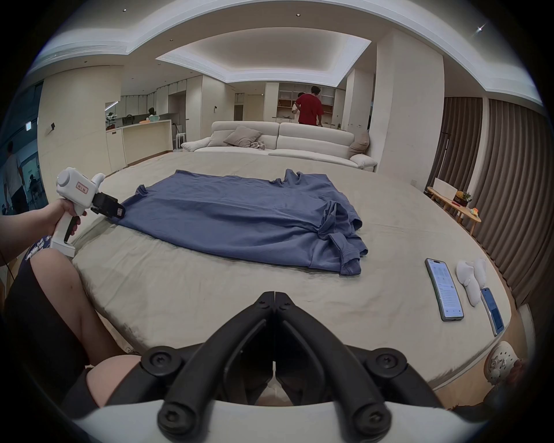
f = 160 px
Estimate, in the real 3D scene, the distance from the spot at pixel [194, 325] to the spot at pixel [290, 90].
Approximately 636cm.
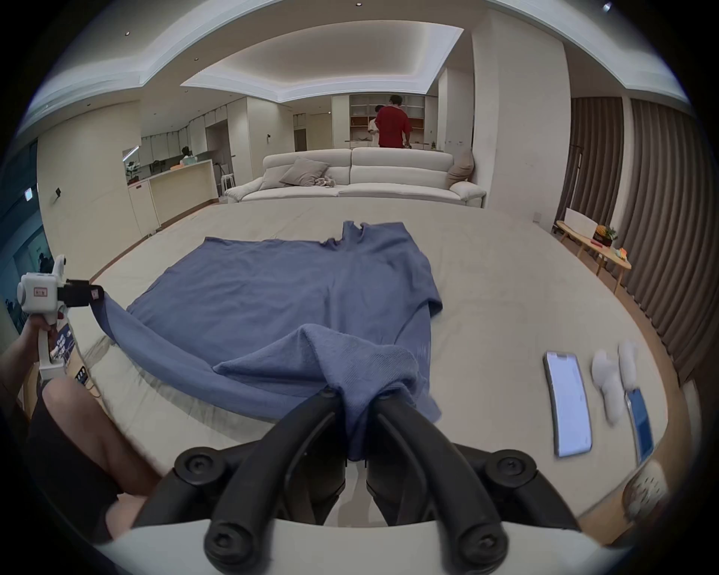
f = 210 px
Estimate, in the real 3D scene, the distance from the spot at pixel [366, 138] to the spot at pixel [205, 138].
Approximately 423cm.
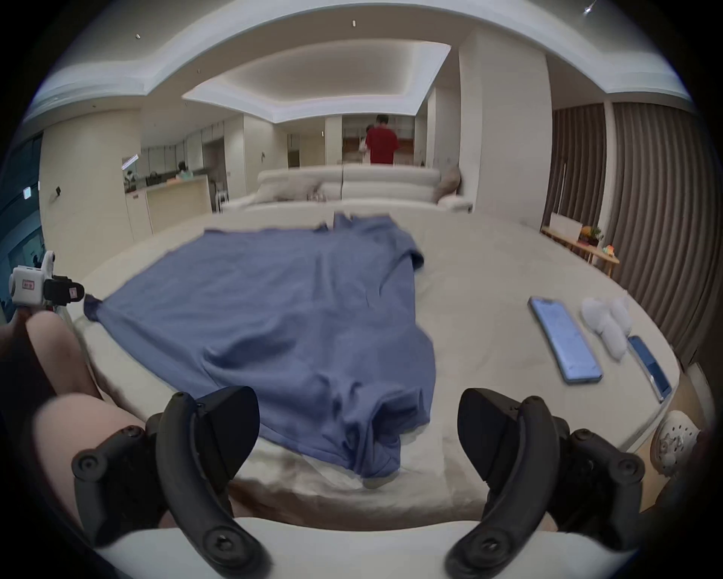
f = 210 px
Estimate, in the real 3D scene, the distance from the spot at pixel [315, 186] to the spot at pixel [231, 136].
Approximately 362cm.
